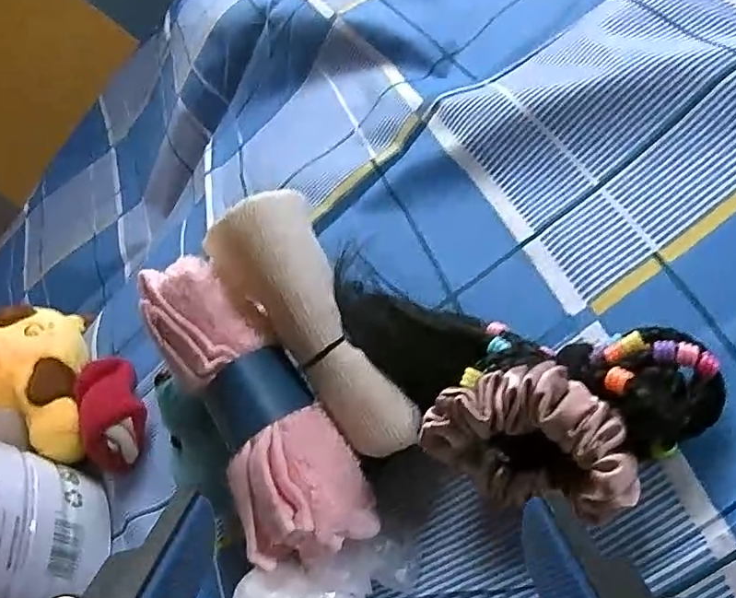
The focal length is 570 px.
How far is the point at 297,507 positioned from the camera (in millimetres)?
177

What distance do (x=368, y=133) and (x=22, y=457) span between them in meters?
0.316

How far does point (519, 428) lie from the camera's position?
153 mm

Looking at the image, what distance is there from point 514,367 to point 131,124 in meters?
0.713

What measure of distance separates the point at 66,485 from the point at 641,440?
353 millimetres

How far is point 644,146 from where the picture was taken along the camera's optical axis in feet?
0.707

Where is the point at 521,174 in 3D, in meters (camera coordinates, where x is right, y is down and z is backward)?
(0.071, -0.059, -0.253)

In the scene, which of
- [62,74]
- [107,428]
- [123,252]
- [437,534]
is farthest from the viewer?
[62,74]

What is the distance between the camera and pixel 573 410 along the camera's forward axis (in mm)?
147

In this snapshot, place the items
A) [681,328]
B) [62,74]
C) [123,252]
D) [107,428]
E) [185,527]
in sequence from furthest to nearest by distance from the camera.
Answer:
[62,74], [123,252], [107,428], [681,328], [185,527]

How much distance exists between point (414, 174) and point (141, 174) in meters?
0.466

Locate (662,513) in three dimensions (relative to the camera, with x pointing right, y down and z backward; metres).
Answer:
(0.092, 0.065, -0.149)

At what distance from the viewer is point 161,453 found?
33.7 cm

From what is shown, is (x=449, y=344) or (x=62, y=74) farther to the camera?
(x=62, y=74)

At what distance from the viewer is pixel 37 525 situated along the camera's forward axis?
0.965 feet

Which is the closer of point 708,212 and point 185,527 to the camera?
point 185,527

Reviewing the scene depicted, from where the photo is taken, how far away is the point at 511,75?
27.7 cm

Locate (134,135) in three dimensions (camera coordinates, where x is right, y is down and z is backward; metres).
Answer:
(-0.308, -0.221, -0.688)

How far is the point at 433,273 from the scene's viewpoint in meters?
0.262

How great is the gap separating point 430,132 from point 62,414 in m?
0.314

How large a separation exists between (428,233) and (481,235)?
3.0cm

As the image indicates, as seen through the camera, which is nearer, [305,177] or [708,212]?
[708,212]

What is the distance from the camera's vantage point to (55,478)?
1.087 feet
